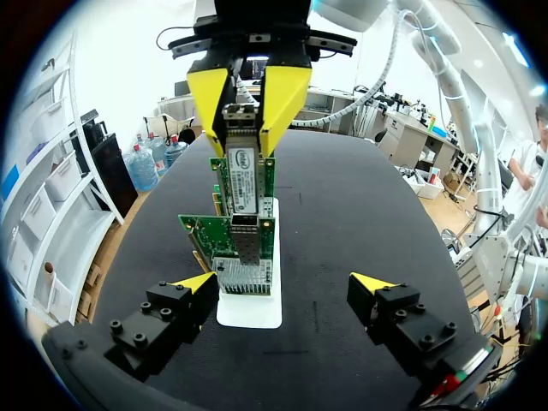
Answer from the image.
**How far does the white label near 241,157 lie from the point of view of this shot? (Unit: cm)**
8.4 centimeters

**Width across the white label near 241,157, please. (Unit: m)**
0.013 meters

